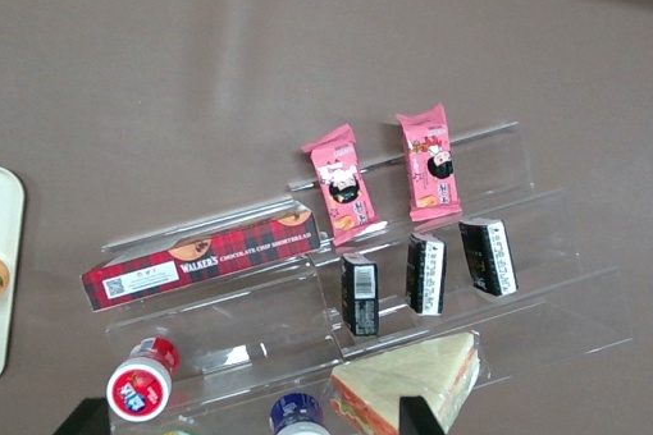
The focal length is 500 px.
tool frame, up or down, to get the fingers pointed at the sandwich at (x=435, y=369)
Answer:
down
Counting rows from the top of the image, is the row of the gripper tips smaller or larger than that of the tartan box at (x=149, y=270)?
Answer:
larger
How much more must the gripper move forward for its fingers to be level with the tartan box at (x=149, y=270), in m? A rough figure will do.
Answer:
0.34 metres
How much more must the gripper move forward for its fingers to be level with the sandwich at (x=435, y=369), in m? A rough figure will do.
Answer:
0.27 metres
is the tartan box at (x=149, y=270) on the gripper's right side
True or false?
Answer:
false
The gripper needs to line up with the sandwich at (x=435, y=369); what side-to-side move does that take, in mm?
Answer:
136 millimetres to the right
